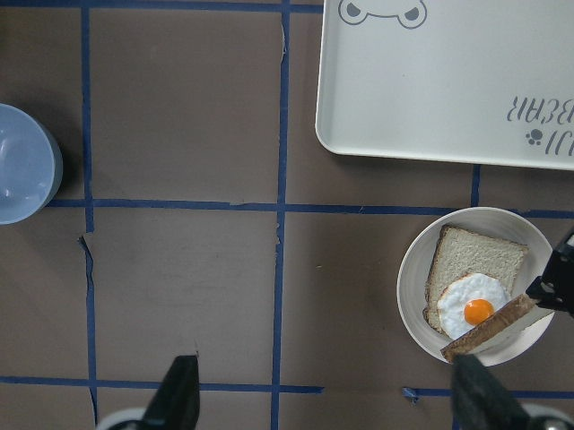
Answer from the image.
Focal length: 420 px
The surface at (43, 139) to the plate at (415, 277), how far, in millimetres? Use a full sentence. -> Taking depth into account, the surface at (43, 139) and the plate at (415, 277) are 480 mm apart.
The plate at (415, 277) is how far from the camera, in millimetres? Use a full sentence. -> In this image, the depth of the plate at (415, 277) is roughly 517 mm.
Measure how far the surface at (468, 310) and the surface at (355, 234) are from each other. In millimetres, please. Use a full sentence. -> The actual distance between the surface at (468, 310) and the surface at (355, 234) is close to 162 mm.
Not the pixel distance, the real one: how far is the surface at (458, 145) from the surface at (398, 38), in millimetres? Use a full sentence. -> The Euclidean distance from the surface at (458, 145) to the surface at (398, 38) measures 148 mm.
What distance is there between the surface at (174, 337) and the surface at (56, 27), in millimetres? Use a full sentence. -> Measured point to point, the surface at (174, 337) and the surface at (56, 27) are 407 mm apart.
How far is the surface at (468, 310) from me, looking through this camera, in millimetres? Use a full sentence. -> The surface at (468, 310) has a depth from the camera of 499 mm.
